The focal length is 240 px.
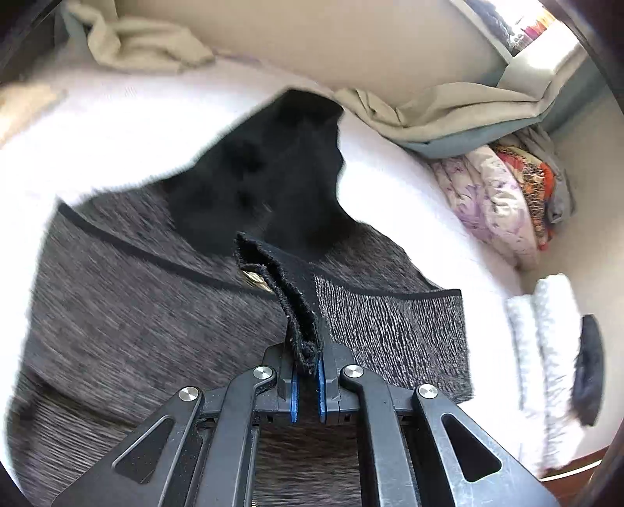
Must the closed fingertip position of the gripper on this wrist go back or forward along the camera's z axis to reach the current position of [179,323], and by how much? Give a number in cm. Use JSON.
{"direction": "forward", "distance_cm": 6.3}

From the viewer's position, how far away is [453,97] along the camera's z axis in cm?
49.7

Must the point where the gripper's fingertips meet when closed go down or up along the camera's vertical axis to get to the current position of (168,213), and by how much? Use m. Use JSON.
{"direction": "up", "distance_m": 0.087}

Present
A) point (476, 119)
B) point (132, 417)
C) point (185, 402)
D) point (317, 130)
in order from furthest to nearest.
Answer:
point (476, 119) → point (317, 130) → point (132, 417) → point (185, 402)

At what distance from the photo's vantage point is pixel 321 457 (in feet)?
0.570

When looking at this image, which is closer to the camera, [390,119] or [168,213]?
[168,213]

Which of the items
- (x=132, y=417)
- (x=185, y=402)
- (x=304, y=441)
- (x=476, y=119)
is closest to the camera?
(x=185, y=402)

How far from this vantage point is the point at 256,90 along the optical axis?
16.39 inches

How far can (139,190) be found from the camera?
0.210 m

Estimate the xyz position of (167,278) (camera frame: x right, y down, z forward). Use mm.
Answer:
(-131, 14, 203)

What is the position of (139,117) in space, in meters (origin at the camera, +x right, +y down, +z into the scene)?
(-0.260, -0.230, 0.259)

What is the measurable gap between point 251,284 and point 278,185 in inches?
5.12

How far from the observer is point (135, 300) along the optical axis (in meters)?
0.179

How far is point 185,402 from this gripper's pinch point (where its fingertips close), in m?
0.081

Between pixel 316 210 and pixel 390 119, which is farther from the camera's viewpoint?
pixel 390 119

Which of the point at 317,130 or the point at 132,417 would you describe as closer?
the point at 132,417

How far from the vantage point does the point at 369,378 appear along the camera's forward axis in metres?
0.073

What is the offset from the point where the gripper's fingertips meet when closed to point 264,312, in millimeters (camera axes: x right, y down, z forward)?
(-41, 16, 107)

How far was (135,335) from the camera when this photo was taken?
166mm

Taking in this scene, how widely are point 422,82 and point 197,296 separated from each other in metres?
0.839

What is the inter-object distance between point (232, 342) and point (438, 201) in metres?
0.562

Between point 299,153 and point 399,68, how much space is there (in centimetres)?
55.8

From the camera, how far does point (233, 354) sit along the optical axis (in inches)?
8.04

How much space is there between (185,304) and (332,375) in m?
0.175

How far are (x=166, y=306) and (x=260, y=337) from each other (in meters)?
0.095

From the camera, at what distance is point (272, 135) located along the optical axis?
31.9cm

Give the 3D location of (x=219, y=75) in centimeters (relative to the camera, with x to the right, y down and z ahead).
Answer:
(-19.1, -42.3, 39.2)
